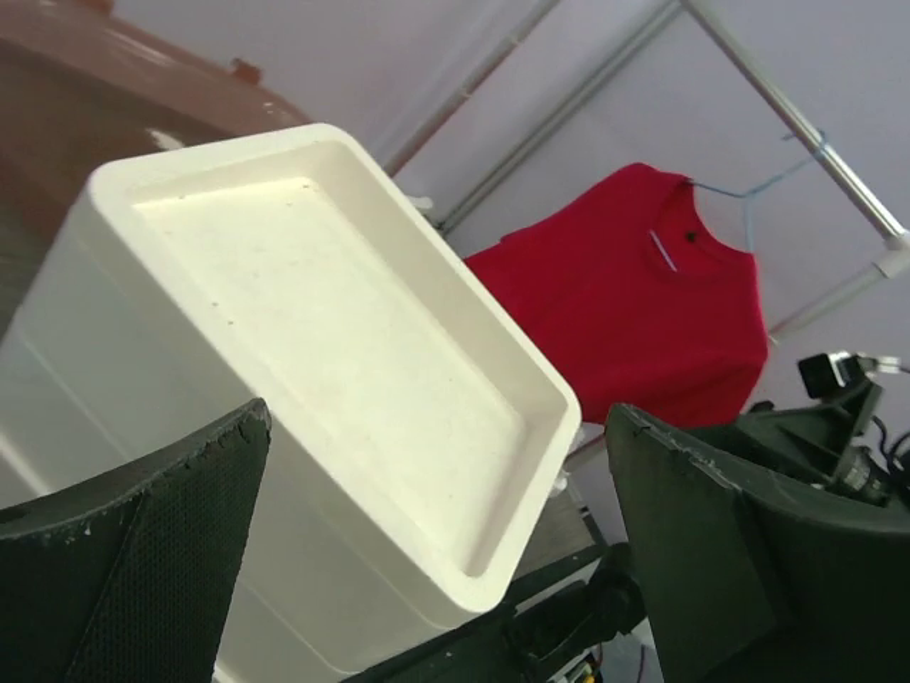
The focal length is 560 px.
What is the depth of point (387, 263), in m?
0.40
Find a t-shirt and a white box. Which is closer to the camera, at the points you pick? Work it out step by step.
T-shirt: at (643, 333), depth ≈ 70.5 cm
White box: at (222, 273), depth ≈ 27.8 cm
Depths: 27.8 < 70.5
Answer: white box
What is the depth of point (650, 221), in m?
0.76
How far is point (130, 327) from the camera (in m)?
0.25
